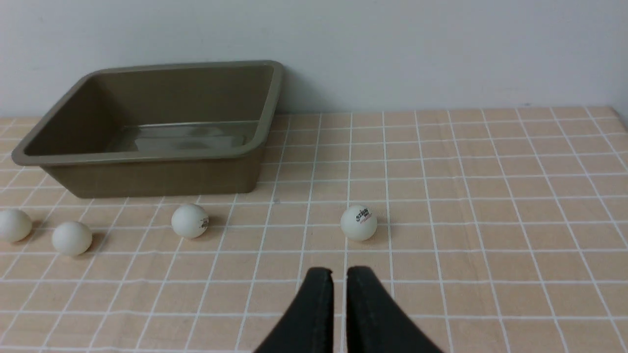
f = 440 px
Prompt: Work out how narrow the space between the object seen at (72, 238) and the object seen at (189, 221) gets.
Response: Roughly 0.097 m.

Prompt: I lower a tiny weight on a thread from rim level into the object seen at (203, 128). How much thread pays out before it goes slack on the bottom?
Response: Roughly 0.088 m.

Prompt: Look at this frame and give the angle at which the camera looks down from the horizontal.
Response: Roughly 40 deg.

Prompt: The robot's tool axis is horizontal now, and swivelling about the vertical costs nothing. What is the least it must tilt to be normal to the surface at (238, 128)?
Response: Roughly 90 deg.

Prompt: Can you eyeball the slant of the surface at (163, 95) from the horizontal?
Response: Roughly 85 deg.

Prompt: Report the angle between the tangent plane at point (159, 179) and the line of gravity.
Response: Roughly 16 deg.

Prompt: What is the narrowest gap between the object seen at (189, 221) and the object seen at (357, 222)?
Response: Roughly 0.153 m.

